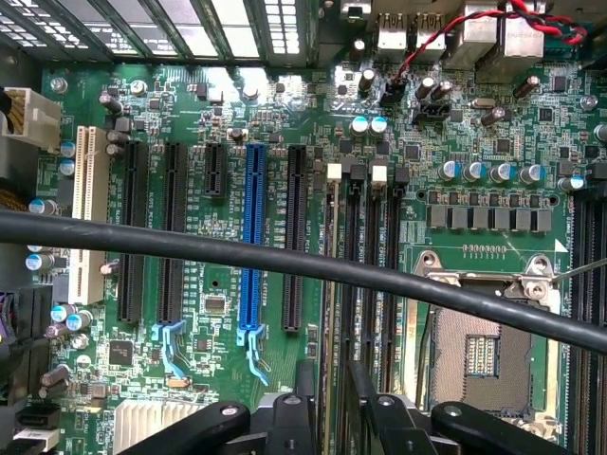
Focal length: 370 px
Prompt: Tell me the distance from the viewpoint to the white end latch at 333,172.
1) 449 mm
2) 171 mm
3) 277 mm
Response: 2)

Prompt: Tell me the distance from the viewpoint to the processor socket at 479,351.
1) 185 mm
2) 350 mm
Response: 1)

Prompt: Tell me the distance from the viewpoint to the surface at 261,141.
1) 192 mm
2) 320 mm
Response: 1)

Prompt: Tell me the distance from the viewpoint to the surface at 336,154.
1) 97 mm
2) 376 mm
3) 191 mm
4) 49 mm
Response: 3)

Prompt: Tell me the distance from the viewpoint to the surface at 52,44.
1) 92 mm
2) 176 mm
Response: 2)

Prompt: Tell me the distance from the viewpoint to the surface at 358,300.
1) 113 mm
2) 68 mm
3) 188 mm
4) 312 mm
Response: 3)

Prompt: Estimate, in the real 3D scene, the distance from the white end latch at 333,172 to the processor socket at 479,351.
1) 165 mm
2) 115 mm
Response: 2)

